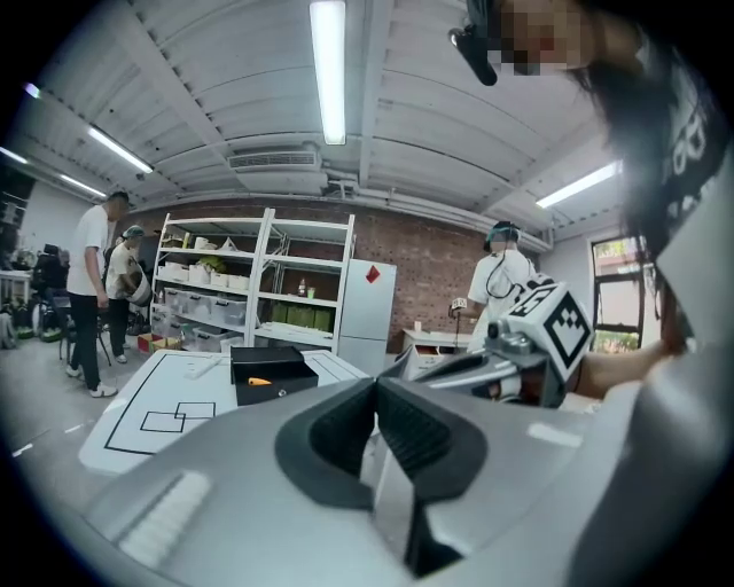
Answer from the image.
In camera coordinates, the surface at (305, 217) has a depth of 245.1 cm.
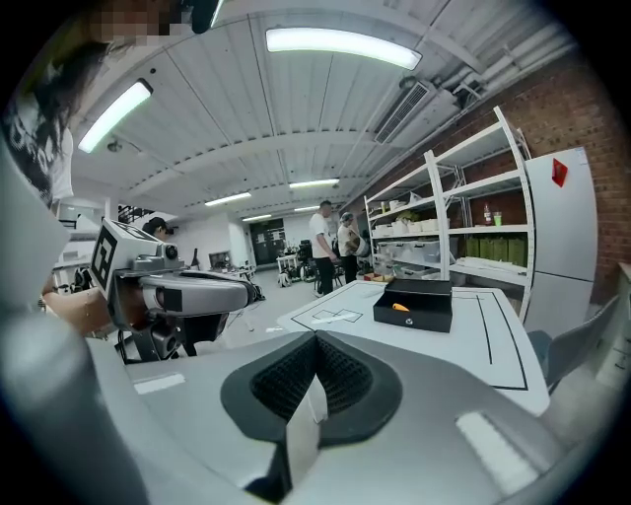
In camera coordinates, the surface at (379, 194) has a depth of 273.1 cm.
